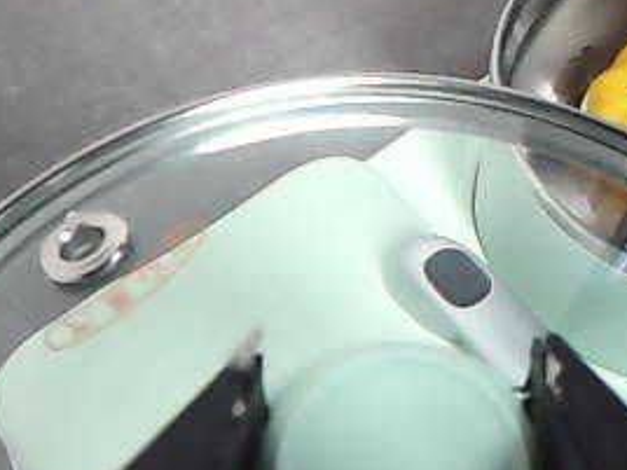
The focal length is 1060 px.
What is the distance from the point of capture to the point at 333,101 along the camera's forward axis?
0.179 m

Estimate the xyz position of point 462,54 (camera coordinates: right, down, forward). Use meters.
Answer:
(0.076, -0.093, 0.538)

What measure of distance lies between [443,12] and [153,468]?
1.584ft

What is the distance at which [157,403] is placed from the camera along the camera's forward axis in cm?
17.1

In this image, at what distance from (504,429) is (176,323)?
0.078m

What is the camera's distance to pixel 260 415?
11.2 centimetres

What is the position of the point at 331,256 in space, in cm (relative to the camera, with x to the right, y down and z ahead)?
(0.4, 0.4, 21.7)

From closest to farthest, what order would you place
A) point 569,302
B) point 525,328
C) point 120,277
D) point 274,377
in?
point 120,277 → point 274,377 → point 525,328 → point 569,302

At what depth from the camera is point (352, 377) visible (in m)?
0.110

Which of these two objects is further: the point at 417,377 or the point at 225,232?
the point at 225,232

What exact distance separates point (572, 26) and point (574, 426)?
0.308 meters

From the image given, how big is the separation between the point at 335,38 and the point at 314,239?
351 millimetres

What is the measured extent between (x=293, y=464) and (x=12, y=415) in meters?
0.073

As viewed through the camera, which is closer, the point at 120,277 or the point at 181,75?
the point at 120,277

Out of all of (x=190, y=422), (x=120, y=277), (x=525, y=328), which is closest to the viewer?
(x=190, y=422)

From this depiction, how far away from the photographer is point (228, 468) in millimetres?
99

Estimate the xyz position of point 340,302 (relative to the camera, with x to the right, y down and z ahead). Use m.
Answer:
(0.005, 0.013, 0.215)

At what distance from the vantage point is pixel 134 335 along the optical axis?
17.1 centimetres

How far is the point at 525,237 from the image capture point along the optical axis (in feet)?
1.125

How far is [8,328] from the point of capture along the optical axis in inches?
6.49

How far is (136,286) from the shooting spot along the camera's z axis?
0.569 feet

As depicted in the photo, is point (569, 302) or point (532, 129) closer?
point (532, 129)

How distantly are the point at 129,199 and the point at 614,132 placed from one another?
0.081 m
